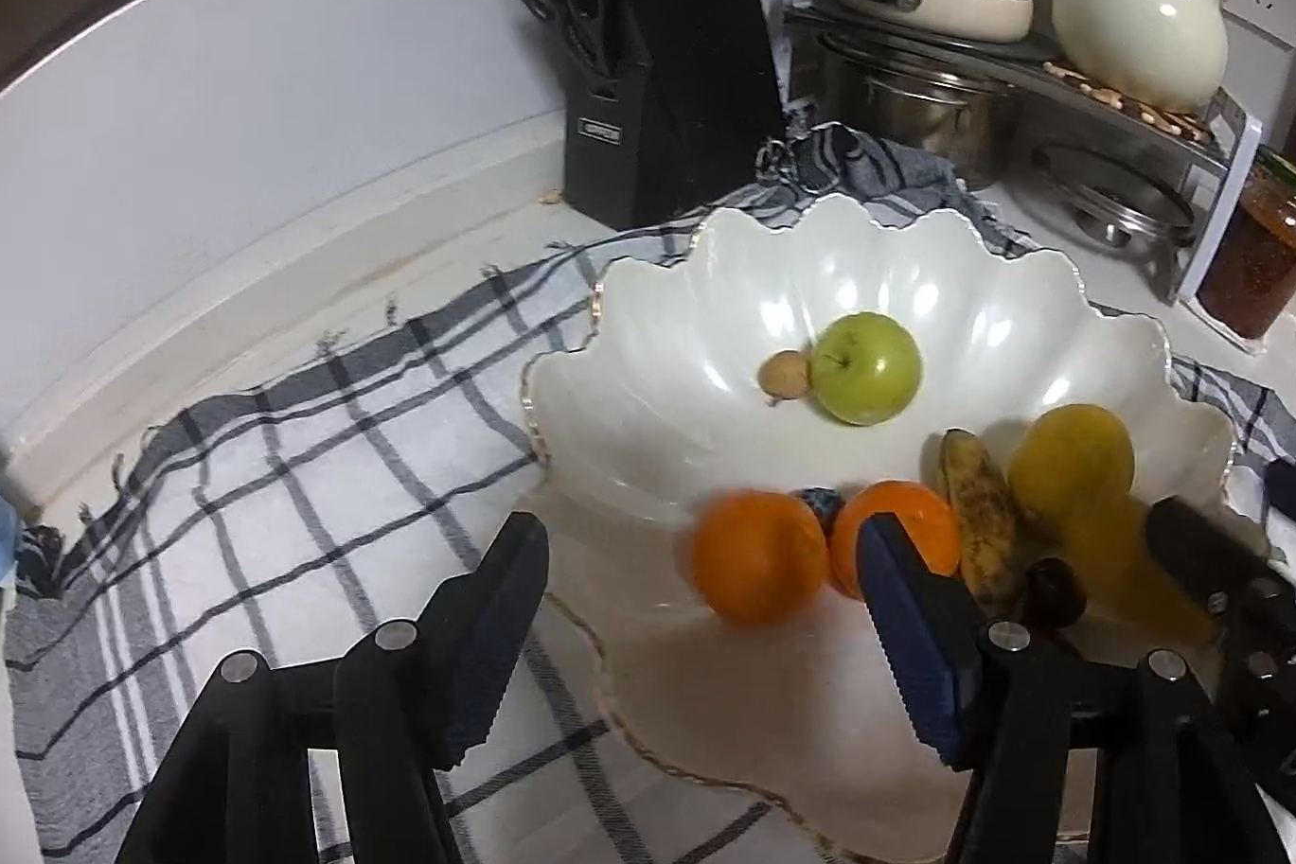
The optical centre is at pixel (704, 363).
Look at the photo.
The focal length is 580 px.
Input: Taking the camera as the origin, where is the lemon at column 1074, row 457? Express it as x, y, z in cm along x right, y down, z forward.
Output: (13.8, 3.1, 18.3)
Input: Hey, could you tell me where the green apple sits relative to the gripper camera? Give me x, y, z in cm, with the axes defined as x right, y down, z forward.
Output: (6.6, 0.0, 23.2)
